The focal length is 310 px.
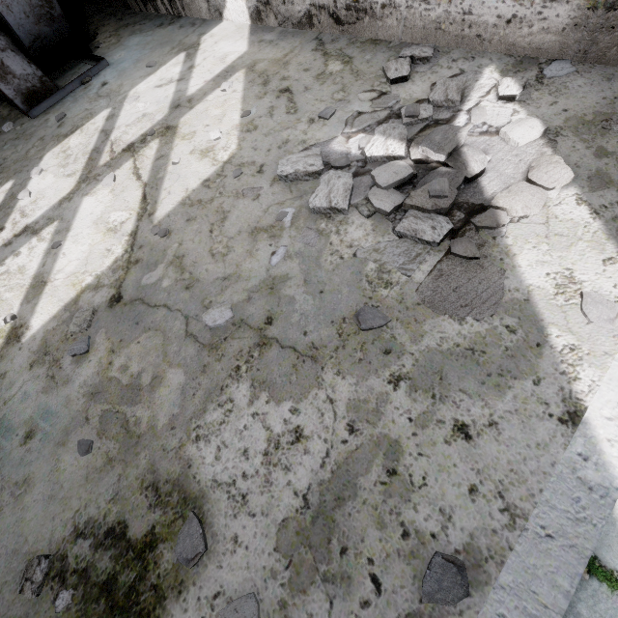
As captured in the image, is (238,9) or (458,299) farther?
(238,9)

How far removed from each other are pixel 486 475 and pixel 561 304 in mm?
935

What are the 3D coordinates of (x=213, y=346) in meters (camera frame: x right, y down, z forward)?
(-0.59, 0.23, 1.91)

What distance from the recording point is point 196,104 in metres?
3.41

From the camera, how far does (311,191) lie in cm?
236

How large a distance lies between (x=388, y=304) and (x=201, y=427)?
4.10 ft

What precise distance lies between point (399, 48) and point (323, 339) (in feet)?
10.1

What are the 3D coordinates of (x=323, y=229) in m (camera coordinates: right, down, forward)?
(0.10, -0.56, 2.15)

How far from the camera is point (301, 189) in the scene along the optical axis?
7.85 ft

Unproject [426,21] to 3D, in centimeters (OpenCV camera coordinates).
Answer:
(107, -261, 281)

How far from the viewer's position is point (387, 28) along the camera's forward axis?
3061 mm

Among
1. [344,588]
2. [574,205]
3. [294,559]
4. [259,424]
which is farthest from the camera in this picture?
[574,205]

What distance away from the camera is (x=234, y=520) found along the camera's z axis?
1.45 meters

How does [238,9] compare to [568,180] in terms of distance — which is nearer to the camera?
[568,180]

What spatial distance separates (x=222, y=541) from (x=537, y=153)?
2892 mm

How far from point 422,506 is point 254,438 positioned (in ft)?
2.73

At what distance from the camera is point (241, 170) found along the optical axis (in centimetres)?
266

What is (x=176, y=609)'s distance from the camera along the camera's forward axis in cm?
134

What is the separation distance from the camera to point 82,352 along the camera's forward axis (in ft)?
6.88

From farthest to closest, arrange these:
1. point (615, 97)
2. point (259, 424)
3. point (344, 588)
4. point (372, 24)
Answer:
1. point (372, 24)
2. point (615, 97)
3. point (259, 424)
4. point (344, 588)

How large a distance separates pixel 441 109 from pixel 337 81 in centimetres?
113

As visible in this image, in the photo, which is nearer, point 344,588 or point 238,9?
point 344,588

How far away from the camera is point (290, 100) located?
9.91 ft
